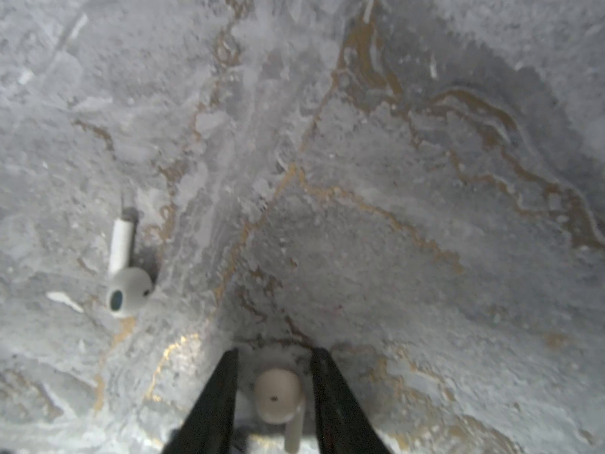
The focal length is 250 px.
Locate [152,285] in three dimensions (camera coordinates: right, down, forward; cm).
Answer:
(-5.7, 2.1, 9.1)

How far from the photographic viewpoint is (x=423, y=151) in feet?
0.324

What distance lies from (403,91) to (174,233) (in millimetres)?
98

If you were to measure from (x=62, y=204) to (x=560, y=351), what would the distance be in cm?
19.7

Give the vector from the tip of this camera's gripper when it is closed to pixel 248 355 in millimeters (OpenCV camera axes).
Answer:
(-10, -2, 2)

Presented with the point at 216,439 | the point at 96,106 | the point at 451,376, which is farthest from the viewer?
the point at 451,376

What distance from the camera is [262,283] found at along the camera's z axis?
0.315 ft

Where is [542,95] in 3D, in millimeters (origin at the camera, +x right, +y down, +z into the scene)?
(87, -45, 102)

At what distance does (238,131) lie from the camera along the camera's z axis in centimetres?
9.1

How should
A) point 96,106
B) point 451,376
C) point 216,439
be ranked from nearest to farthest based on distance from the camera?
point 216,439, point 96,106, point 451,376

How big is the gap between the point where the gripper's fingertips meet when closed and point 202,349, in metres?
0.028

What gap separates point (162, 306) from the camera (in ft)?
0.303

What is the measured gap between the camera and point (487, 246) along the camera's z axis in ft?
0.341

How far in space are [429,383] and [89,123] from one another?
0.159 meters

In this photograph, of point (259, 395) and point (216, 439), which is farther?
point (259, 395)

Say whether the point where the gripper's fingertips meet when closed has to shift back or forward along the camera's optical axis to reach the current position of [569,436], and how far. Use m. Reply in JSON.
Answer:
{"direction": "forward", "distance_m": 0.018}

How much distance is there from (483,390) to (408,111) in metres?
0.105

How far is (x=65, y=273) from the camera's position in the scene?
88 millimetres

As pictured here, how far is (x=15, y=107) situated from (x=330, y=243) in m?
0.126

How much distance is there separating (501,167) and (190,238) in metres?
0.119

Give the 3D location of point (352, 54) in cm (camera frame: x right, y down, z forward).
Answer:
(1.8, -5.9, 9.4)

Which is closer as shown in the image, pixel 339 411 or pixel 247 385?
pixel 339 411

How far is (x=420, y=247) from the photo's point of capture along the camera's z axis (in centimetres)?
10.1

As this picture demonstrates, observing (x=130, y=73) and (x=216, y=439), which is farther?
(x=130, y=73)

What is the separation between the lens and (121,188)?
8.8 cm

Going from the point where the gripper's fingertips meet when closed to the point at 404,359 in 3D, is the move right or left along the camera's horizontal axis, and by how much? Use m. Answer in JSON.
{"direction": "right", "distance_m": 0.050}

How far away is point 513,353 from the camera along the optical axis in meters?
0.108
